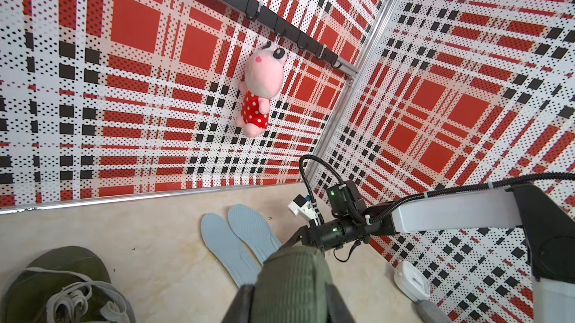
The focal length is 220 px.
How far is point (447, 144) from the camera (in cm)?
65.6
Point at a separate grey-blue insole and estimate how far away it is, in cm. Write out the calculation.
Position in the image: (222, 241)
Edges: (217, 258), (240, 240)
Size in pixels = √((240 − 217)² + (258 − 240)²) = 29 px
Actual size ≈ 6.4 cm
Distance from the camera = focal length × actual size ÷ size in pixels = 220 × 6.4 ÷ 29 = 48.6 cm
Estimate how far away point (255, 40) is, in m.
0.534
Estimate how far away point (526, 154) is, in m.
0.548
